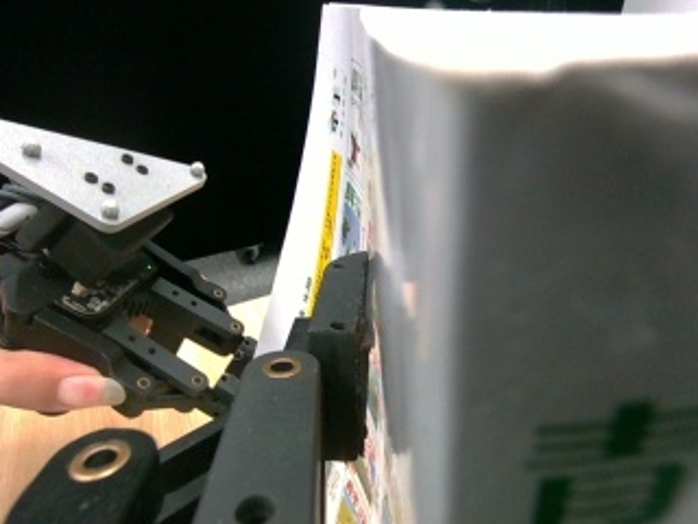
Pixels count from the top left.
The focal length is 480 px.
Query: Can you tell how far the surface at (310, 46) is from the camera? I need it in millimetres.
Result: Approx. 1258 mm
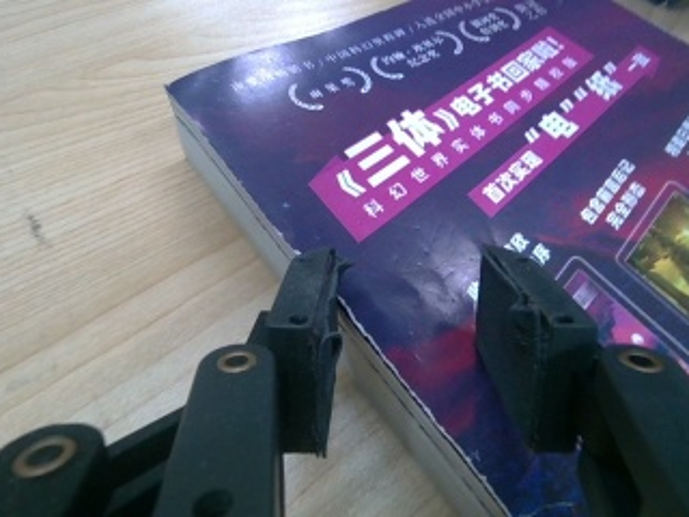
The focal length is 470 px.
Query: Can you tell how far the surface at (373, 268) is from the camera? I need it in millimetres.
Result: Approx. 117 mm
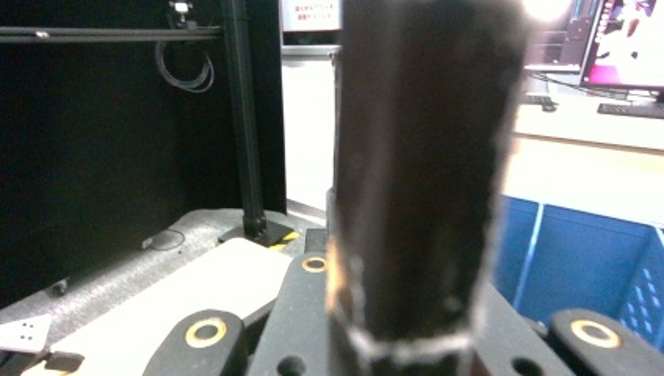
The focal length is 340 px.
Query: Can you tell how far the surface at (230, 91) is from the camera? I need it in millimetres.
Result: Approx. 1586 mm
